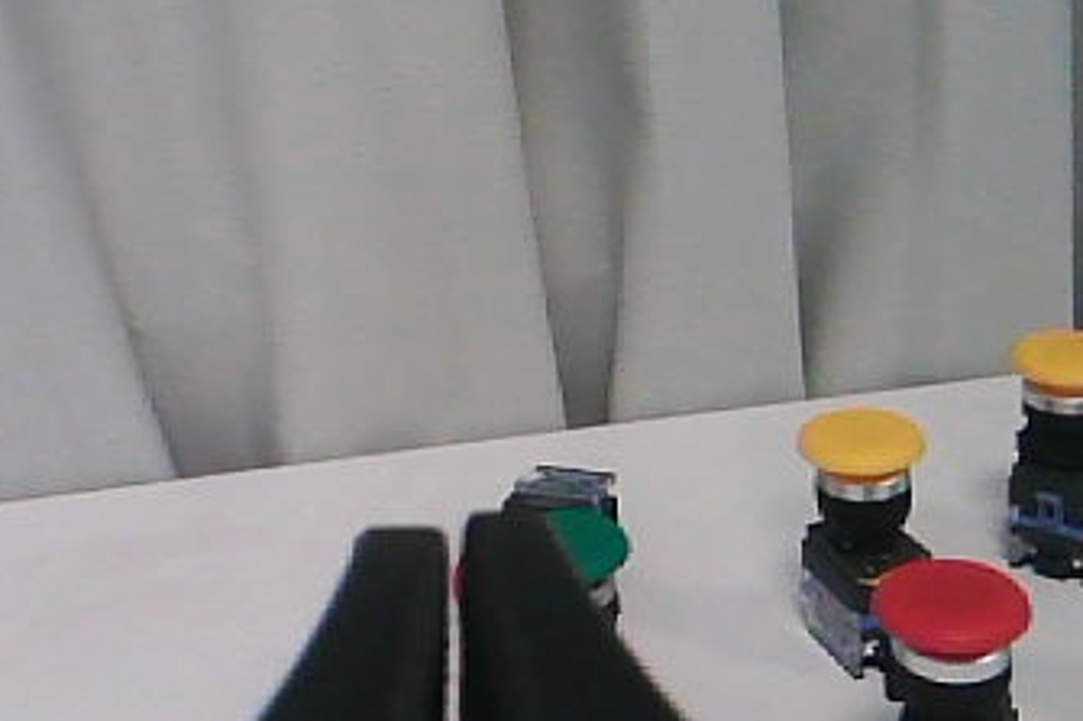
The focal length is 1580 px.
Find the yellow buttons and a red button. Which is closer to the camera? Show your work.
Yellow buttons: at (858, 444), depth ≈ 48.6 cm
Red button: at (948, 615), depth ≈ 39.8 cm
Comparison: 39.8 < 48.6
Closer: red button
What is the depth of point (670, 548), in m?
0.587
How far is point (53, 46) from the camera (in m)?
0.625
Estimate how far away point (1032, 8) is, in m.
0.630
